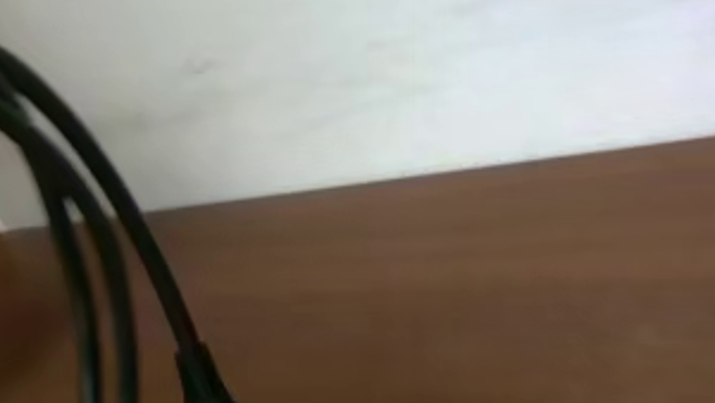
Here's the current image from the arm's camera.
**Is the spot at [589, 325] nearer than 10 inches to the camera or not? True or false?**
false

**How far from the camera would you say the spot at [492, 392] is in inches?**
22.1

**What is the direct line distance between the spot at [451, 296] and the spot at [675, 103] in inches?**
9.0

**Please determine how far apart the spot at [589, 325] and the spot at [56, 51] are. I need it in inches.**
23.7

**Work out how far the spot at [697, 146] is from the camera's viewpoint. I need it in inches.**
26.3

